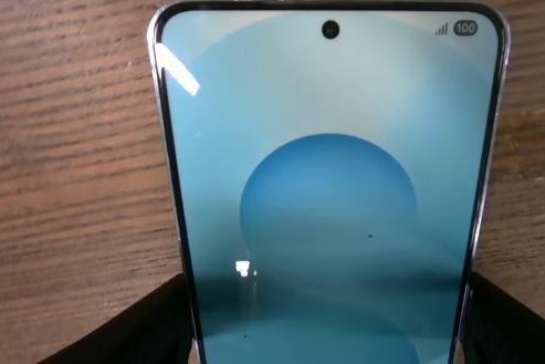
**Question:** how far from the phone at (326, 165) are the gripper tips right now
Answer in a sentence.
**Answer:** The phone at (326, 165) sits 4 cm from the gripper's fingertips.

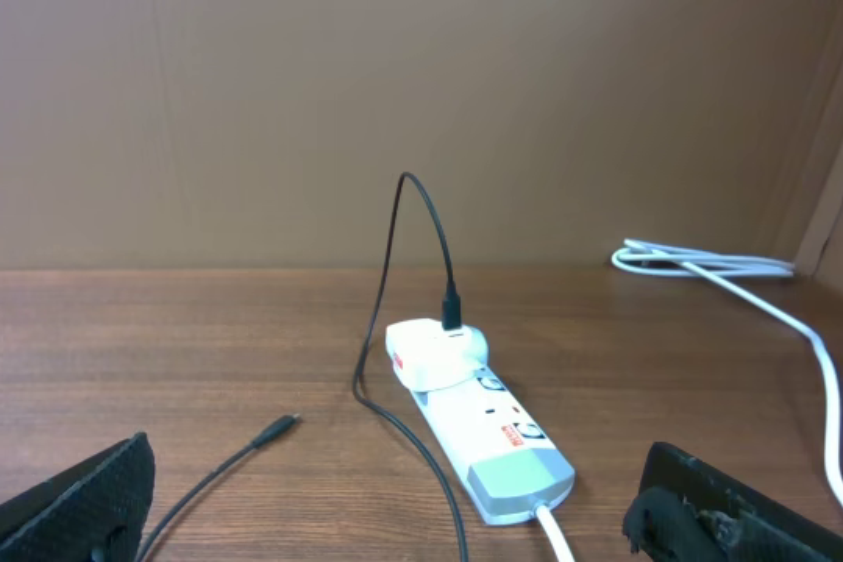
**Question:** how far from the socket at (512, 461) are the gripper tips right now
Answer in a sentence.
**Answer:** The socket at (512, 461) sits 24 cm from the gripper's fingertips.

